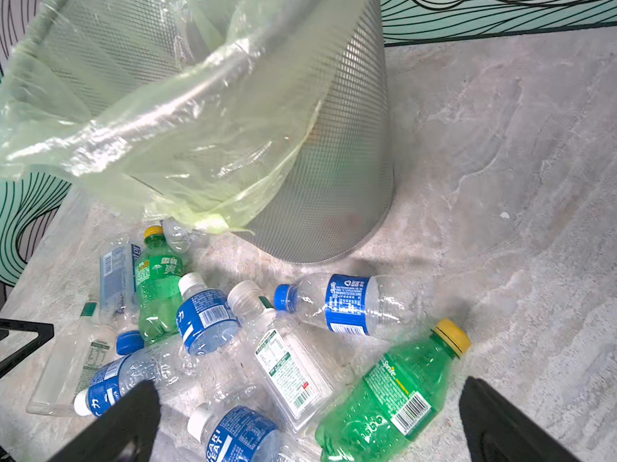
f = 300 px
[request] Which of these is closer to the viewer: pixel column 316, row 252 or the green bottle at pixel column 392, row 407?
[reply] green bottle at pixel column 392, row 407
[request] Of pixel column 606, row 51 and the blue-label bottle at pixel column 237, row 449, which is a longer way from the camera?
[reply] pixel column 606, row 51
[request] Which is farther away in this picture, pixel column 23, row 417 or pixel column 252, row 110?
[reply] pixel column 23, row 417
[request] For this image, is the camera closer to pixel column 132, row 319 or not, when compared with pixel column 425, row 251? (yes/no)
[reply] no
